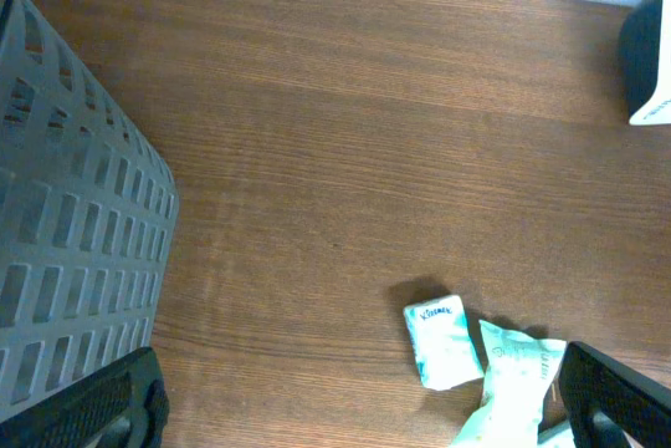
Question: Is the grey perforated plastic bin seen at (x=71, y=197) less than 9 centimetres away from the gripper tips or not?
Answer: no

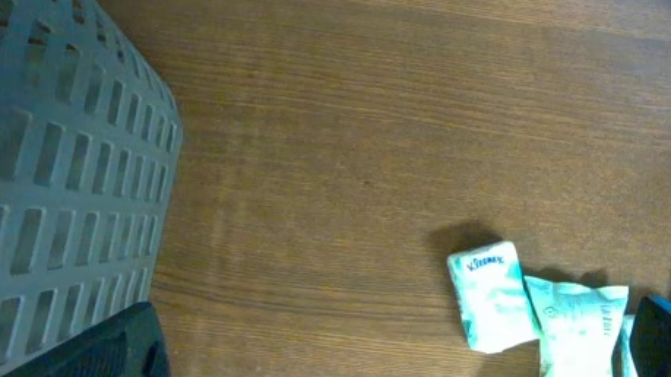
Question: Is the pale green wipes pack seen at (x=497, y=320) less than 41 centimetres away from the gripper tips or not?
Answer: yes

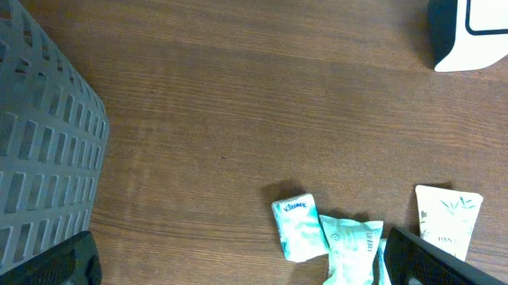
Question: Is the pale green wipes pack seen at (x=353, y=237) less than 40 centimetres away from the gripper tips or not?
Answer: yes

